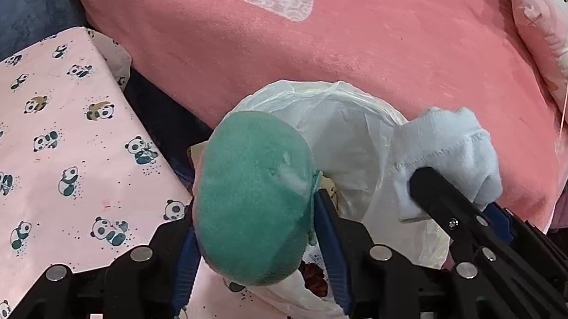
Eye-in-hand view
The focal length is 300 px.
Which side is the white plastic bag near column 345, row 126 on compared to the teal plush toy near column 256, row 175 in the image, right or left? Right
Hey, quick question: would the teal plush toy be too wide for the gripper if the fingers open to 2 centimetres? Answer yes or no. Yes
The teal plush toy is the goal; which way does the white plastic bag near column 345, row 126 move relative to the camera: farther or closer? Closer
